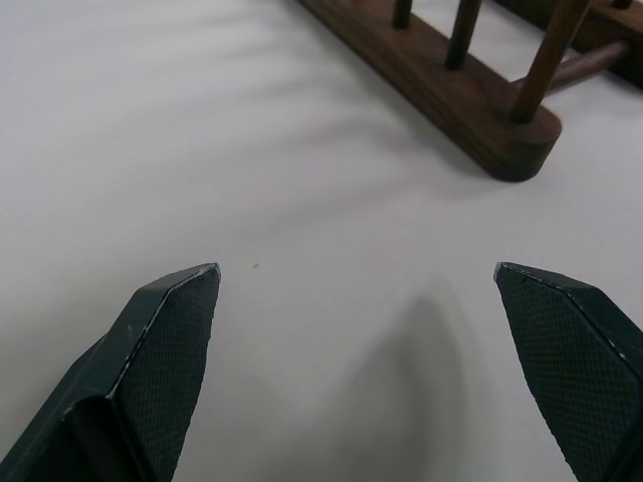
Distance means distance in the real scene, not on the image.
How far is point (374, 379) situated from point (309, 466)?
0.089ft

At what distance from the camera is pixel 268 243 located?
0.134 m

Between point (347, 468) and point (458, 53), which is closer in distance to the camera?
point (347, 468)

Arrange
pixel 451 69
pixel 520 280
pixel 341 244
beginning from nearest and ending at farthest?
pixel 520 280, pixel 341 244, pixel 451 69

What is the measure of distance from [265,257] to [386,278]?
4.0 centimetres

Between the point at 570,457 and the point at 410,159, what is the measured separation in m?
0.116

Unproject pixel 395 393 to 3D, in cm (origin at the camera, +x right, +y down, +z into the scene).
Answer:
(1.9, 4.0, 10.5)

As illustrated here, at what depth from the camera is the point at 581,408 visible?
69 mm

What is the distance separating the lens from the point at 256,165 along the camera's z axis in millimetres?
157

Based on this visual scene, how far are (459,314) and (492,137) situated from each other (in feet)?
0.232

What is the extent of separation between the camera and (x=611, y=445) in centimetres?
6.2

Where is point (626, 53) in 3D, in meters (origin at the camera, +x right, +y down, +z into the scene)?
(0.145, -0.091, 0.186)

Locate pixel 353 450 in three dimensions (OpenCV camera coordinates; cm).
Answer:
(0.8, 5.1, 9.7)

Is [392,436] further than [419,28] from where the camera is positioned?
No

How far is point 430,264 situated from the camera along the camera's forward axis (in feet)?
0.423

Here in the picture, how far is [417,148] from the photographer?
0.165 metres

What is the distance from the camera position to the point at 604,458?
63mm

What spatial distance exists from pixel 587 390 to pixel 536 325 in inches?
0.74

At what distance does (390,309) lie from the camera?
4.70 inches

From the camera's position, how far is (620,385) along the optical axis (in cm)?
6.0

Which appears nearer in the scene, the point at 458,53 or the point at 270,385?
the point at 270,385

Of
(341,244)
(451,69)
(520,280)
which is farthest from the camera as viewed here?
(451,69)

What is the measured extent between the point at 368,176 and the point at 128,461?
121mm
